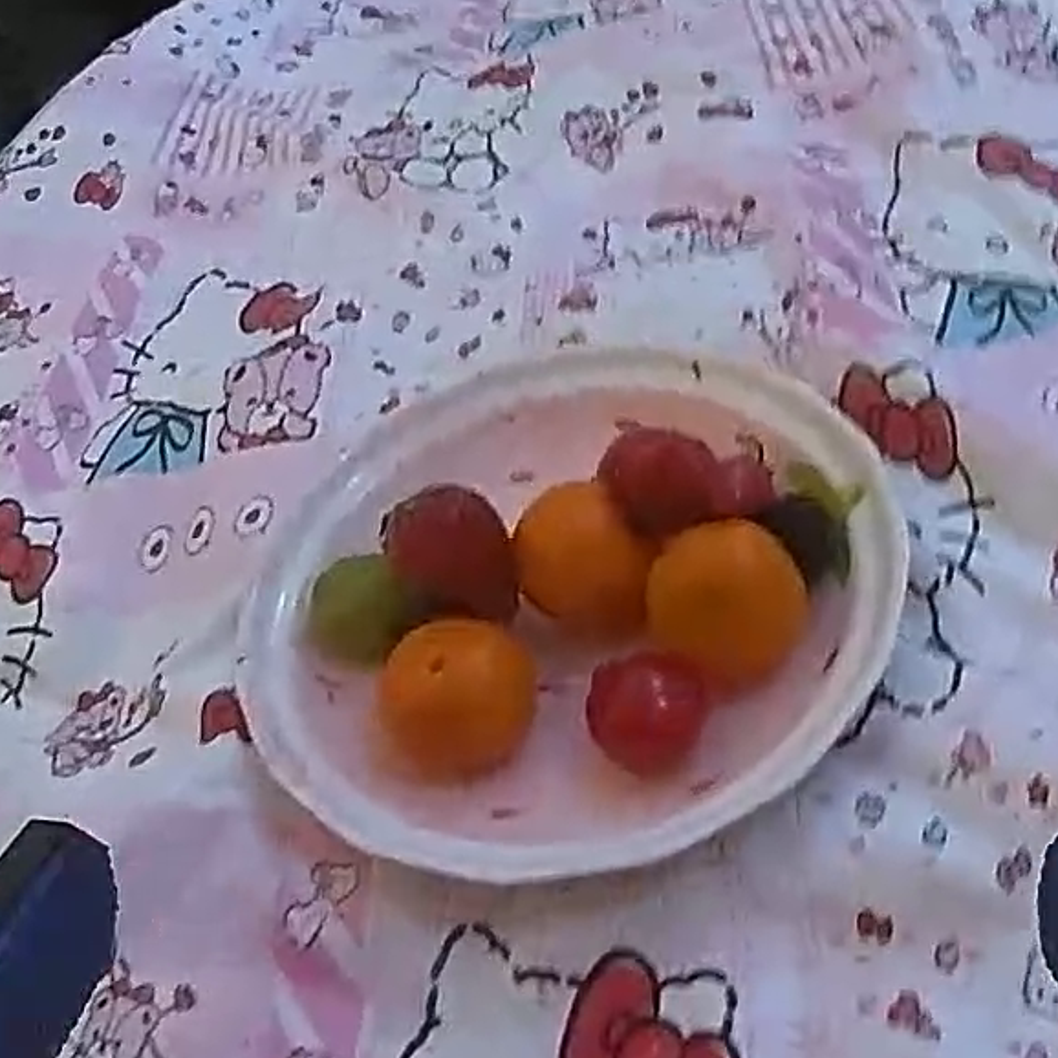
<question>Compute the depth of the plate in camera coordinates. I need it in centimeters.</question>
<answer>Maybe 39.4 centimetres.</answer>
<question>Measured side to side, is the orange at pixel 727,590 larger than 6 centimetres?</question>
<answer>No</answer>
